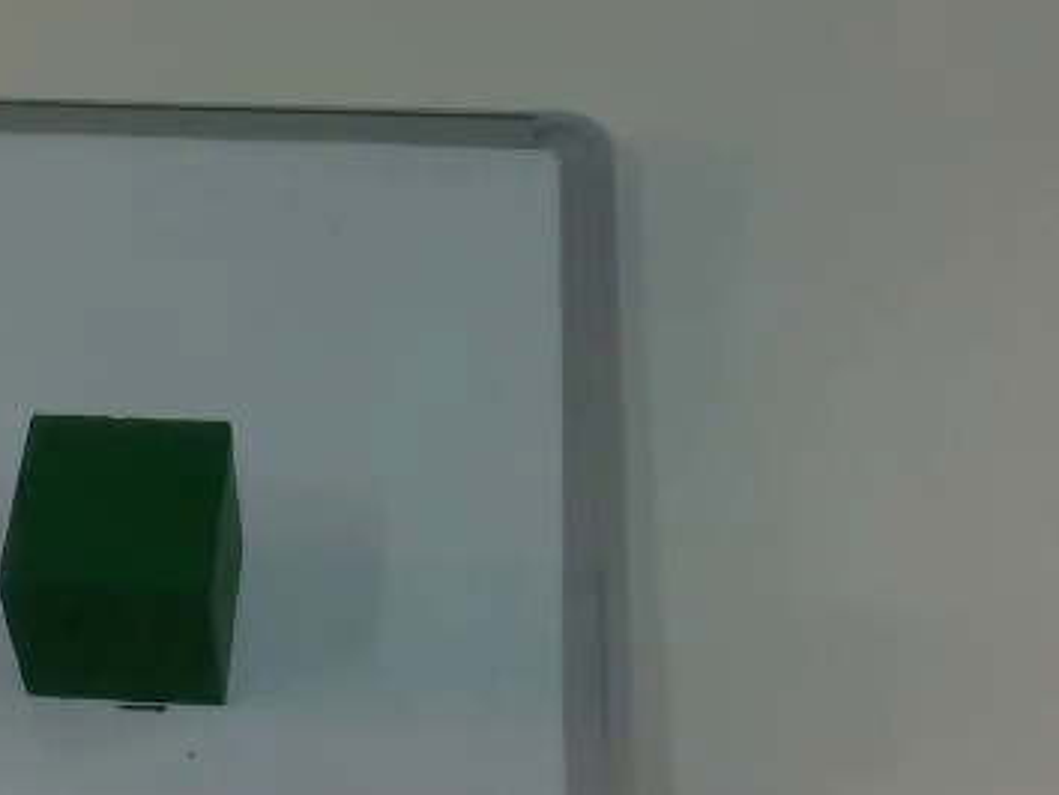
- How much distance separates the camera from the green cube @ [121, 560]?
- Approx. 398 mm
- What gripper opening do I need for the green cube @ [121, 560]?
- Approx. 55 mm
